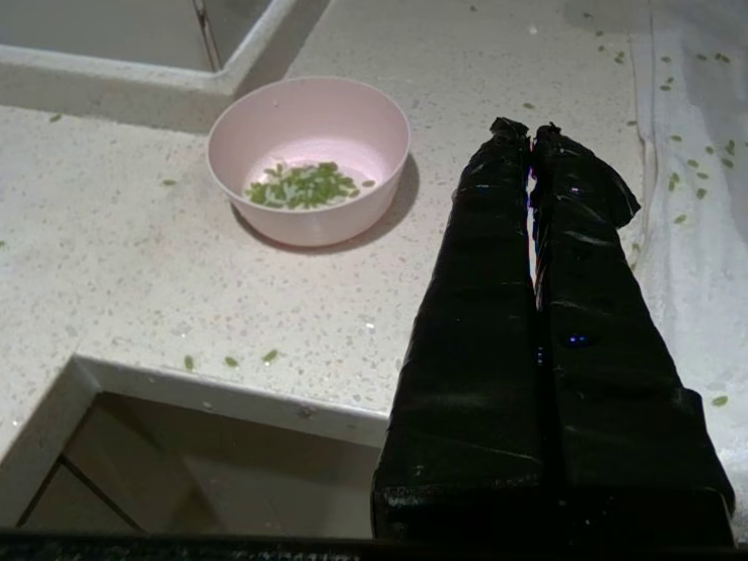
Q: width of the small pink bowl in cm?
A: 12
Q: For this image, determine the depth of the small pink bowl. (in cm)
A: 44
